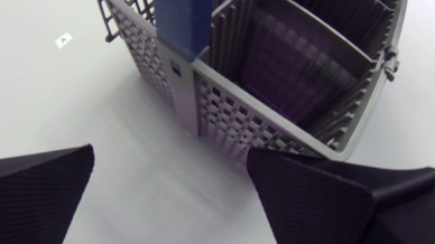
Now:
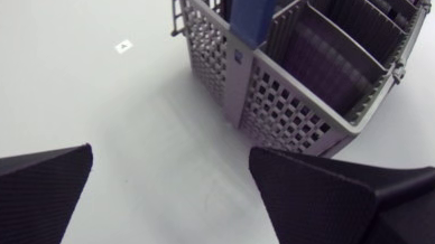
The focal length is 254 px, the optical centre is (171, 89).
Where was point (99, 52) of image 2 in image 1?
[47, 56]
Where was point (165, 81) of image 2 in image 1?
[116, 85]
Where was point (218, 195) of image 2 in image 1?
[180, 213]
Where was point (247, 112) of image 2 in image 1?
[203, 123]
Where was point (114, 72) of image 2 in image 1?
[63, 78]
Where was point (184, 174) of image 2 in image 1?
[141, 191]
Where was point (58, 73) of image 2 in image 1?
[8, 83]
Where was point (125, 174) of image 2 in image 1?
hidden
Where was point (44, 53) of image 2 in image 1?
out of view
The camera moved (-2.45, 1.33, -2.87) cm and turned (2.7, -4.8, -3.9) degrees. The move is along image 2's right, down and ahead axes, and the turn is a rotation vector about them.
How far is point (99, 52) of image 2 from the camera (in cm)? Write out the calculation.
Same point in image 1: (47, 56)
Lens distortion: too large to triangulate
Estimated depth: about 29.3 cm
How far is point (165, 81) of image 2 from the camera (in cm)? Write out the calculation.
Same point in image 1: (116, 85)
Lens distortion: small
With the camera's turn undone = (116, 85) rotated by (-2.7, 4.8, 3.9) degrees = (138, 94)
Shift in x = 138 - 165 = -27 px
Pixels from centre = 138 - 171 = -33 px
Depth = (focal length * move right - pixels from centre * move ahead) / shift = (254 * (-2.45) - (-33) * (-2.87)) / (-27) = (-622.3 - 94.71) / (-27) = -717.01 / (-27) = 26.6 cm
